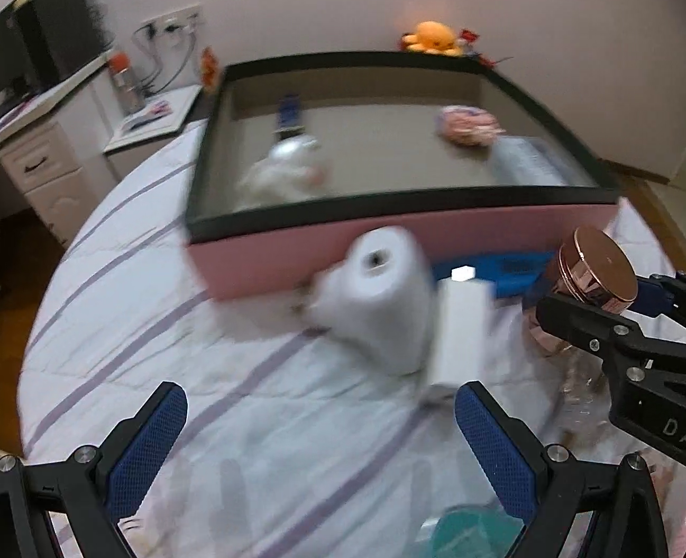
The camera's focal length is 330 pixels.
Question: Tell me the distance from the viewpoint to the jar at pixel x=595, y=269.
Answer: 111 mm

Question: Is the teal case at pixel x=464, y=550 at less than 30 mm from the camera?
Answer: No

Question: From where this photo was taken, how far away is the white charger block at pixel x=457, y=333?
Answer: 125 mm

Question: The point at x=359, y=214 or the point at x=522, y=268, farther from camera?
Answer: The point at x=522, y=268

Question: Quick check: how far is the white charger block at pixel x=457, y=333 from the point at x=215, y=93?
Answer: 241 mm

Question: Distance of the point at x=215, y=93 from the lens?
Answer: 215 mm

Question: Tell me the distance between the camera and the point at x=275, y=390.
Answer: 142 mm

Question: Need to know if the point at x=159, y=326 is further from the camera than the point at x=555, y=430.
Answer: Yes

